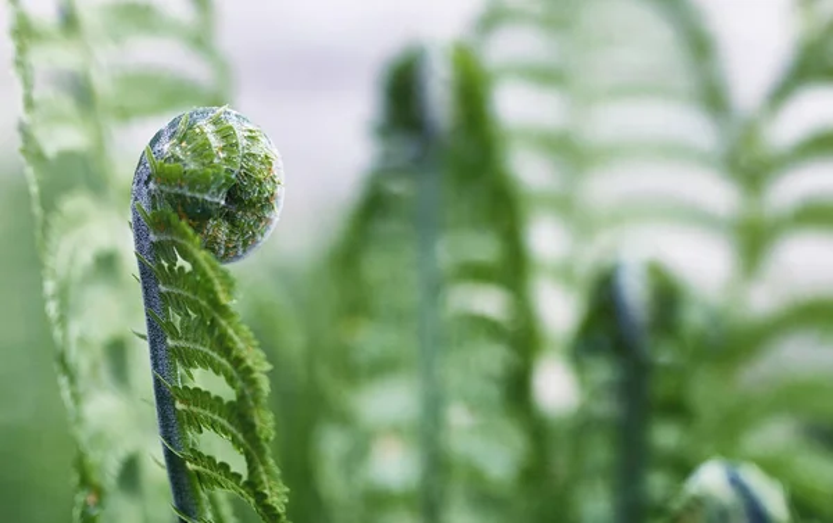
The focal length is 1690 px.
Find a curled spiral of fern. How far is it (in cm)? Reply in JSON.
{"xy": [214, 179], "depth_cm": 33.1}
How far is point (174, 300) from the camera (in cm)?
33.1
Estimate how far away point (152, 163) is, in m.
0.33
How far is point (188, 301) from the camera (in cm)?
32.7
